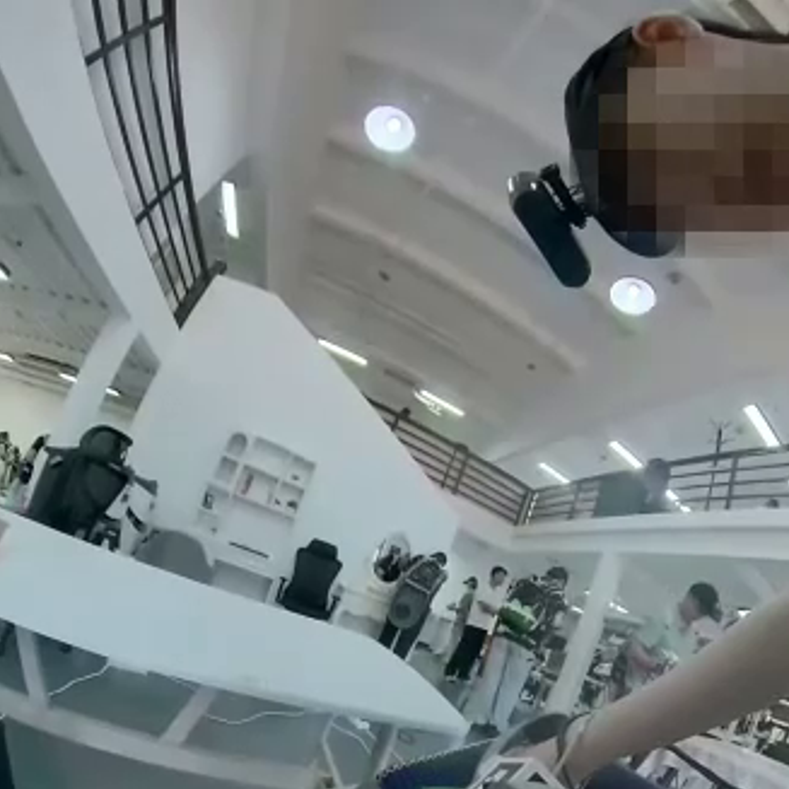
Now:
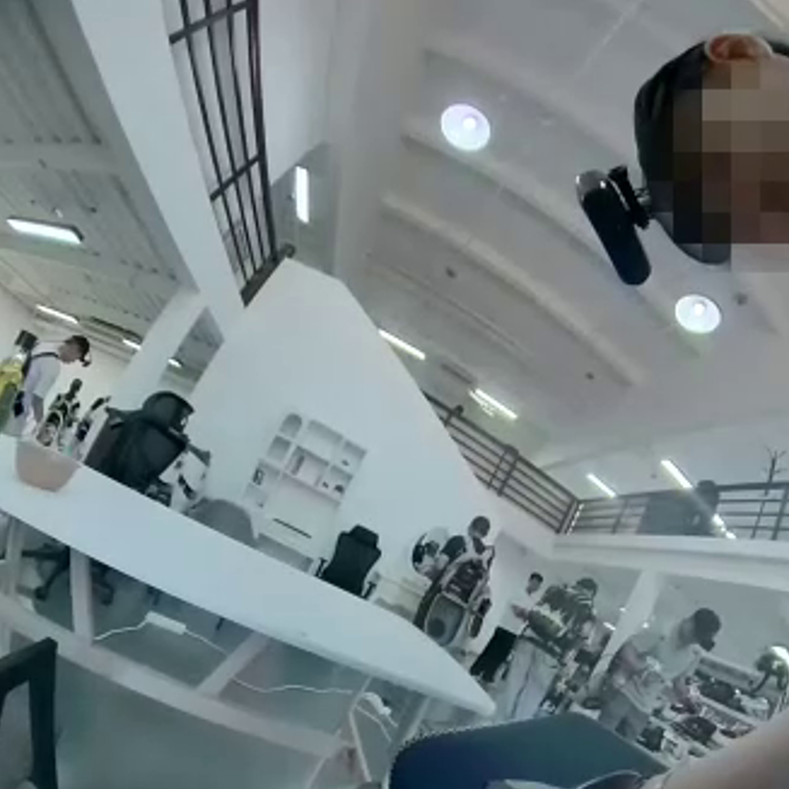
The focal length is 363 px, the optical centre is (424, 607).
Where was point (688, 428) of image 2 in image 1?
[633, 408]
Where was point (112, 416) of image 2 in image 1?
[52, 454]
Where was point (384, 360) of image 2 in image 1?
[326, 370]
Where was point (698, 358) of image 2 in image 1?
[634, 337]
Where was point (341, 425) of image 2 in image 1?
[287, 440]
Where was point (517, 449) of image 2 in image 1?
[467, 446]
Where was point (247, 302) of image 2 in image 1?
[181, 324]
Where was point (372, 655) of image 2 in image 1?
[336, 692]
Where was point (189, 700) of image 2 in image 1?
[154, 752]
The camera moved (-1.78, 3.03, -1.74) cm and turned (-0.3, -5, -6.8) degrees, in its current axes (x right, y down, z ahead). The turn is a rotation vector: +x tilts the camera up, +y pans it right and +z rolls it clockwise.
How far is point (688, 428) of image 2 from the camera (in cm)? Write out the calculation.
In image 1: (633, 408)
Lens distortion: too large to triangulate
Estimated depth ≈ 396.8 cm
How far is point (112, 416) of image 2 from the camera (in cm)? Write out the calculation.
In image 1: (52, 454)
Lens distortion: too large to triangulate
Estimated depth ≈ 193.8 cm
